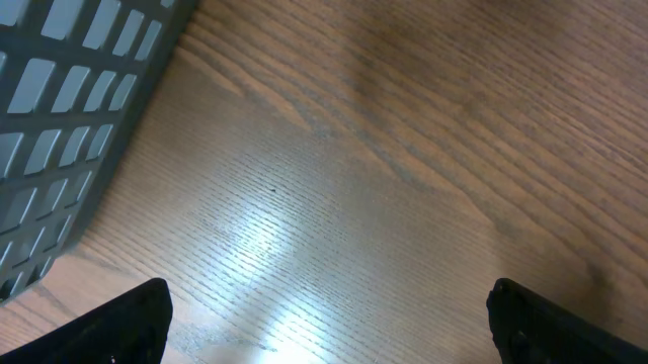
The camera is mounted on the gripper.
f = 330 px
What's the fingertip-to-target distance if the target is the grey slatted plastic basket at pixel x=86, y=49 in cm?
Answer:
roughly 16.0 centimeters
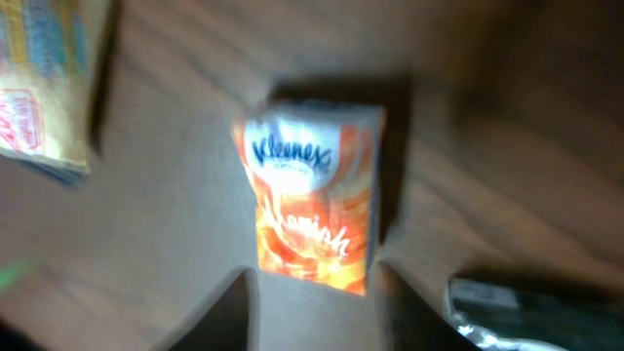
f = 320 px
What's the fingertip-to-target distance if the target is the snack packet at pixel x=51, y=28 in cm?
Answer:
roughly 13.2 centimeters
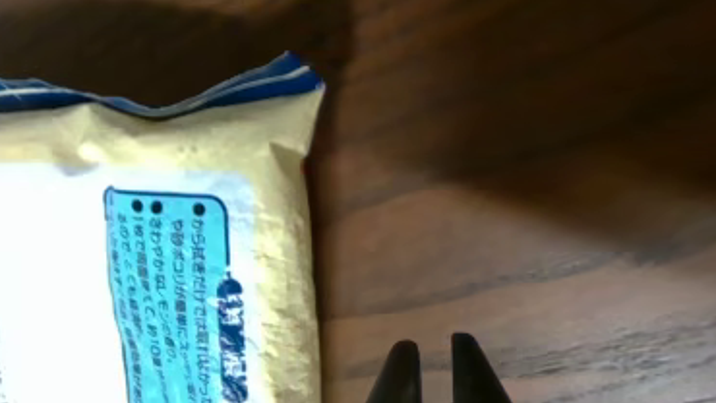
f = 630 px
What's the fingertip-to-target distance if the target is the snack packet at pixel x=86, y=221 in cm?
Answer:
roughly 8.2 centimeters
